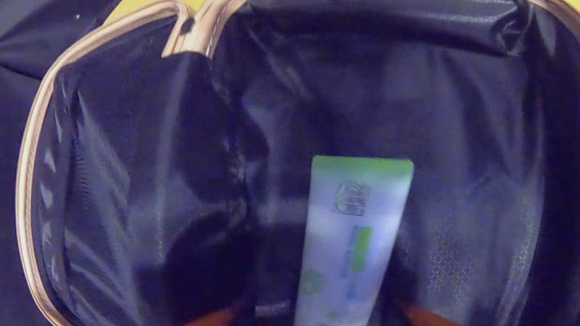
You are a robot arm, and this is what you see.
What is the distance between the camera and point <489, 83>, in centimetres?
Roughly 12.8 cm
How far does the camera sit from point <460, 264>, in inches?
Roughly 4.8 in
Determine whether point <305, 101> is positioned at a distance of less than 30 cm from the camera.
Yes
